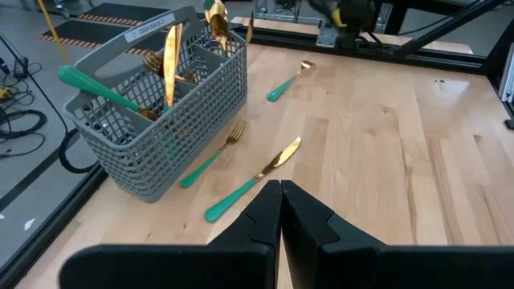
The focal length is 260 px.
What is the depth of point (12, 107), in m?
1.899
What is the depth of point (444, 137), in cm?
50.8
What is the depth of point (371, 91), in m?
0.610
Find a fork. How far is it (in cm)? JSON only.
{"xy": [188, 181], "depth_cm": 43.1}
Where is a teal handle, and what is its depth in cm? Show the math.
Location: (218, 209)
Endpoints: (206, 220), (247, 181)
Size in pixels = √((247 - 206)² + (220 - 181)²) = 57 px
Real size ≈ 8.9 cm
Distance from the camera = focal length · real size / size in pixels = 260 · 8.9 / 57 = 40.6 cm
